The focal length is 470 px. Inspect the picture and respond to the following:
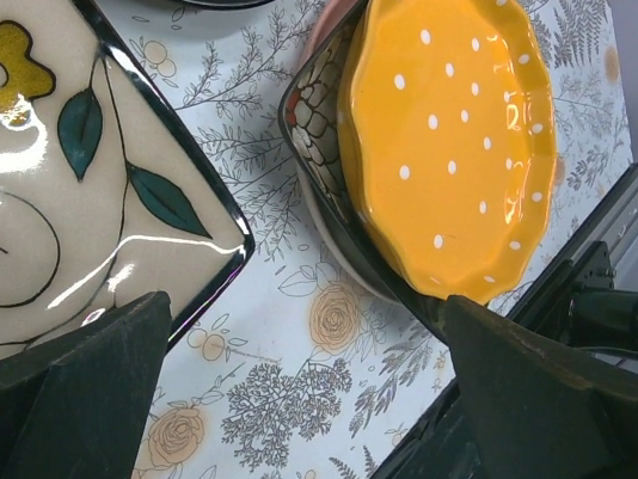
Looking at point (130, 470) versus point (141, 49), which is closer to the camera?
point (130, 470)

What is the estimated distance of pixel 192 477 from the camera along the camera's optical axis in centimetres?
21.6

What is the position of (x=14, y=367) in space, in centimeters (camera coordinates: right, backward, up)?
(-5.6, -8.4, -2.4)

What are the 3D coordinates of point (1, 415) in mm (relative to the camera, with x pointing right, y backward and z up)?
(-47, -68, -26)

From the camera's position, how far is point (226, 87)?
0.22m

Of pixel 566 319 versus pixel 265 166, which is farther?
pixel 566 319

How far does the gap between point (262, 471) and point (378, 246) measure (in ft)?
0.43

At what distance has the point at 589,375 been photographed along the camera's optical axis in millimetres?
81

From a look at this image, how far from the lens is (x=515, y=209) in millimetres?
320

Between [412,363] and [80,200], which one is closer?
[80,200]

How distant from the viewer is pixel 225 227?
0.18 m

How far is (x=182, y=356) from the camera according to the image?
0.21m

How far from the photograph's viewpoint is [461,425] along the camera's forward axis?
357mm

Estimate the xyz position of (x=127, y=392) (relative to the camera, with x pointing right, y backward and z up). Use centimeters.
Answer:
(-4.8, -11.4, -3.8)

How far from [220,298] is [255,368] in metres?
0.04

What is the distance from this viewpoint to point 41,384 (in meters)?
0.08

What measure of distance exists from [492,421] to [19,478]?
0.10 meters

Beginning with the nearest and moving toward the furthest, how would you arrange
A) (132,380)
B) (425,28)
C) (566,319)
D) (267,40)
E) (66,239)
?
(132,380) < (66,239) < (267,40) < (425,28) < (566,319)

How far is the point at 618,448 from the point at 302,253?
197 mm

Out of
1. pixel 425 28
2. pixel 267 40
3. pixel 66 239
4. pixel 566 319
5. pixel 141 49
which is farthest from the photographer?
pixel 566 319

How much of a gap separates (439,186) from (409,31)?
3.32 inches

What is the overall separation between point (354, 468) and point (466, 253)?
148 millimetres

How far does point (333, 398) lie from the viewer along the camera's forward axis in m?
0.27
